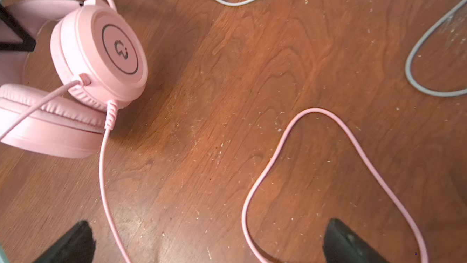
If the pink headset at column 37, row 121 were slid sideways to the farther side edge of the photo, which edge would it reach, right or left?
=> right
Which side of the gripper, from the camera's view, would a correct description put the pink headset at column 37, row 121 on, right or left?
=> left
